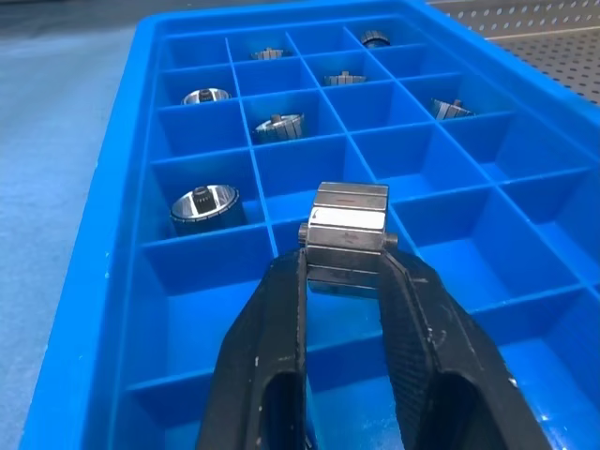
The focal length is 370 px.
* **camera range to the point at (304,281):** 3 in
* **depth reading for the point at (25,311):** 7 in
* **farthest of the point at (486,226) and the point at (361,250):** the point at (486,226)
